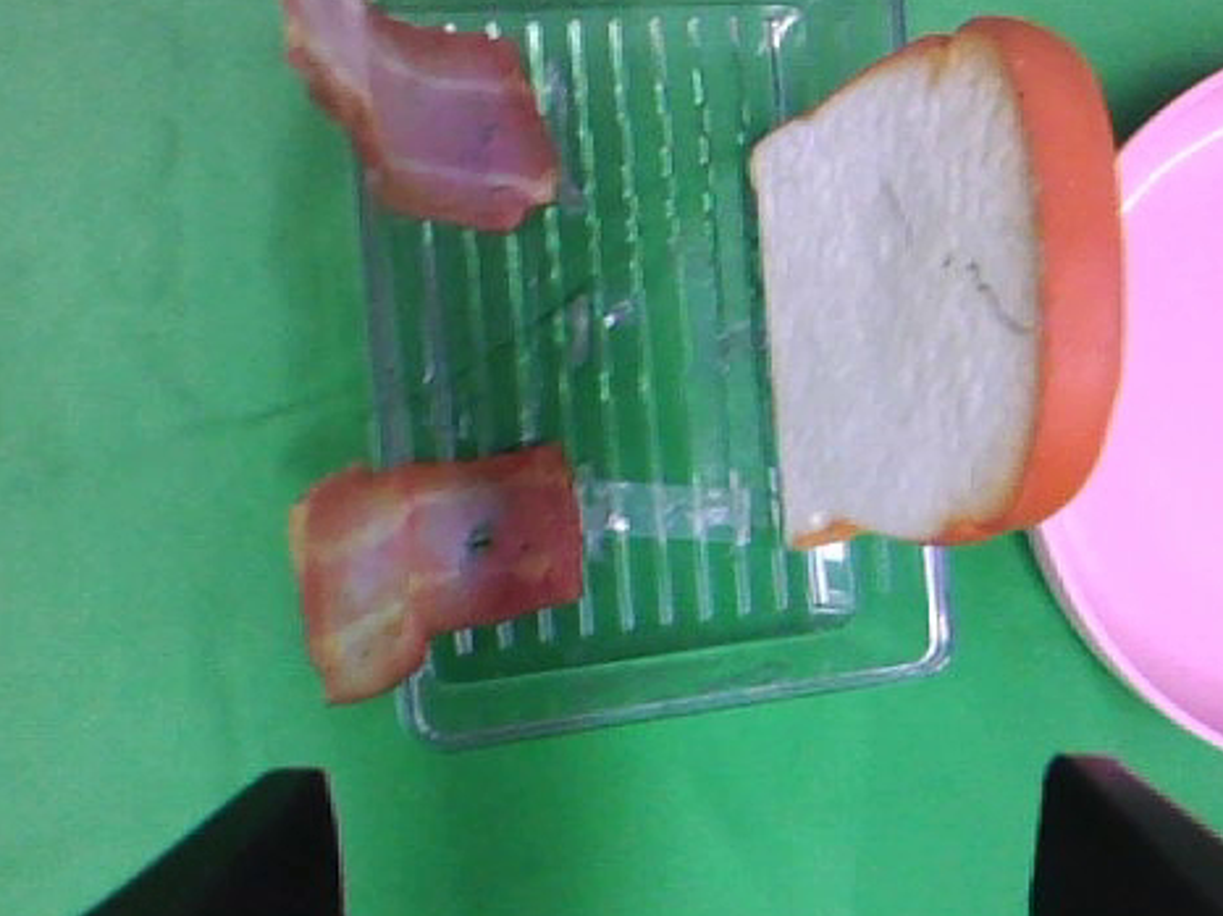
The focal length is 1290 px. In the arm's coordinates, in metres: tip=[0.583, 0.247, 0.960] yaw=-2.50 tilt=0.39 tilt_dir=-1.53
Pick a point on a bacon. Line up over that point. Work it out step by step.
Bacon: pixel (439, 114)
Going straight down, the gripper lands at: (470, 597)
Error right in the image ≈ -0.009 m
Error up in the image ≈ 0.124 m
Image right, in the arm's axes = (cos(yaw), sin(yaw)) = (cos(-2.50), sin(-2.50)) = (-0.801, -0.598)
Image up, in the arm's axes = (-sin(yaw), cos(yaw)) = (0.598, -0.801)
Move = error right × image right + error up × image up = -0.009 × (-0.801, -0.598) + 0.124 × (0.598, -0.801) = (0.081, -0.094) m
Target = tip + move = (0.583, 0.247) + (0.081, -0.094) = (0.664, 0.153) m
Distance to move = √(0.081² + (-0.094)²) = 0.124 m
Lined up before moving (within 0.02 m)? 0.124 ≥ 0.02, so no
